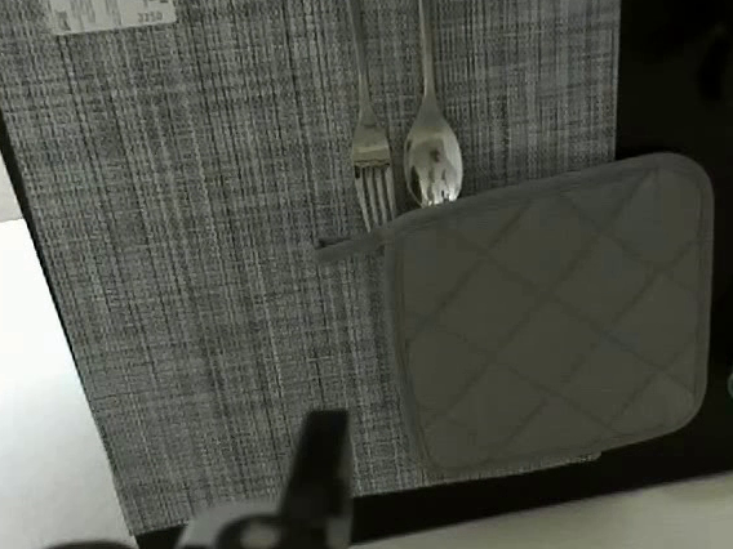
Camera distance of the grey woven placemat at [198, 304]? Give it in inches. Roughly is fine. 22 in
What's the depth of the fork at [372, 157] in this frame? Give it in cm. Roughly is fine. 53 cm
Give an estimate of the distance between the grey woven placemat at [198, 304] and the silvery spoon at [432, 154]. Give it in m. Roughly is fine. 0.16 m
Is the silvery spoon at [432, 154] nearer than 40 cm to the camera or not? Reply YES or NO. NO
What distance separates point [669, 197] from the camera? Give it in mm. 558 mm
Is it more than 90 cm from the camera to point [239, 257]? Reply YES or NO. NO
